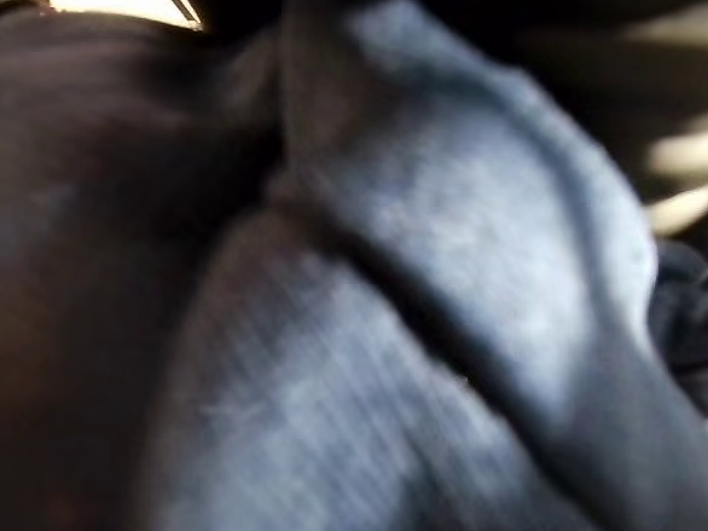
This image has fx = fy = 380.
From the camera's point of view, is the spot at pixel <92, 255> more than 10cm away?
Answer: No.
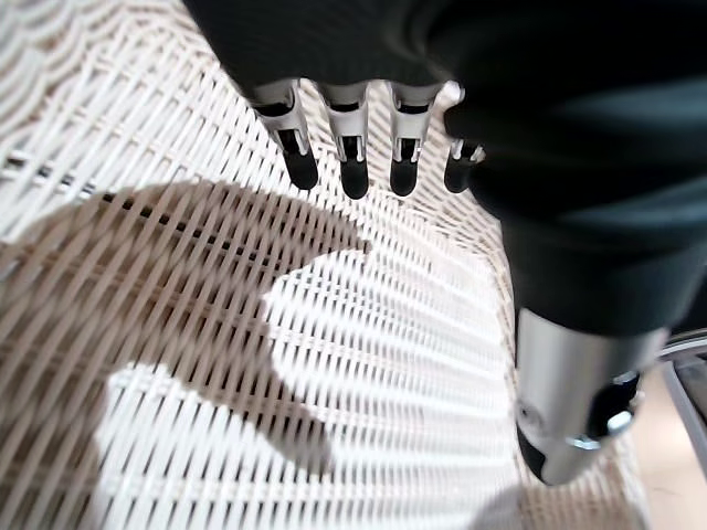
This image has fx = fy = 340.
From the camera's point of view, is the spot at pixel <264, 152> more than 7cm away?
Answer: Yes.
